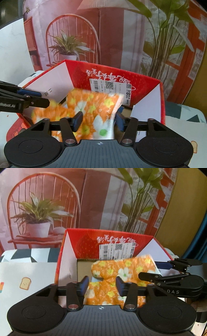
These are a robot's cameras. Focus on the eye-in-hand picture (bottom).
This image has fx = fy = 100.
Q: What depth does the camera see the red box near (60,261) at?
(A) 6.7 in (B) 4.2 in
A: (A)
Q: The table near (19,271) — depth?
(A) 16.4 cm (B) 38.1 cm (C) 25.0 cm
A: (C)
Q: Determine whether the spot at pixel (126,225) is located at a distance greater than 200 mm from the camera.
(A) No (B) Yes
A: (B)
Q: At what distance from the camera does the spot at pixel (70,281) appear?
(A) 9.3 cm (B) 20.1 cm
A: (B)
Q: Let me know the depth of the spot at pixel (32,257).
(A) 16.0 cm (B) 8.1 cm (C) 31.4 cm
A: (C)
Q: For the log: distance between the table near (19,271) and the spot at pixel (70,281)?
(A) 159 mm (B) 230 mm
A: (B)
